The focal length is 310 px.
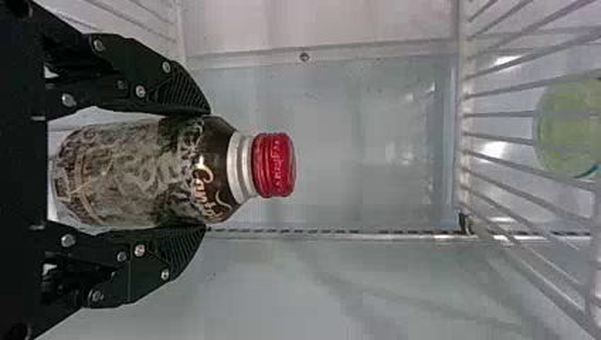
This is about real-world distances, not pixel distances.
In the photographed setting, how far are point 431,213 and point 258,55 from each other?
0.24 metres

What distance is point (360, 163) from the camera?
0.32 meters

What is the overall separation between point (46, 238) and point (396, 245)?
254 mm

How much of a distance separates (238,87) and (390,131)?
0.541 feet

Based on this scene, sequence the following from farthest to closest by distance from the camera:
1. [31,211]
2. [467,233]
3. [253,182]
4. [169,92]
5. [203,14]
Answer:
[203,14] → [467,233] → [253,182] → [169,92] → [31,211]

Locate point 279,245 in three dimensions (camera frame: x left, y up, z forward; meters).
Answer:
(0.024, -0.073, 0.291)

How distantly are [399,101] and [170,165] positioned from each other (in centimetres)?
23.1

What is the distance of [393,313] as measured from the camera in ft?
0.60

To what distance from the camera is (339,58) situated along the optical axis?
0.31 metres

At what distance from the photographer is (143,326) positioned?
179mm

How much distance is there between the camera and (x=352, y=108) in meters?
0.32

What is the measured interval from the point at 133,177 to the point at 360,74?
229 mm

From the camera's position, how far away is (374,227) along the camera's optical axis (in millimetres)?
317

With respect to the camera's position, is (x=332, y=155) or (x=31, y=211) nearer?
(x=31, y=211)

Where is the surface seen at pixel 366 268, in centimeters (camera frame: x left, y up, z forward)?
(-4.8, -7.8, 24.0)

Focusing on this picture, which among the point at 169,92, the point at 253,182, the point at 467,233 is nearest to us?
the point at 169,92

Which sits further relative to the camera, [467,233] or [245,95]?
[245,95]

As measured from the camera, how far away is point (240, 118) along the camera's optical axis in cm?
33.1

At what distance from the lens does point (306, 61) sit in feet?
1.03

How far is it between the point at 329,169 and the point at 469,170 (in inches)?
5.25

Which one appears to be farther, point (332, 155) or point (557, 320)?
point (332, 155)

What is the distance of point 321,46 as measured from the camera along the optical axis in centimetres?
30.8

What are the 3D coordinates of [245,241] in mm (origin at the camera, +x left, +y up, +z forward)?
(59, -72, 304)
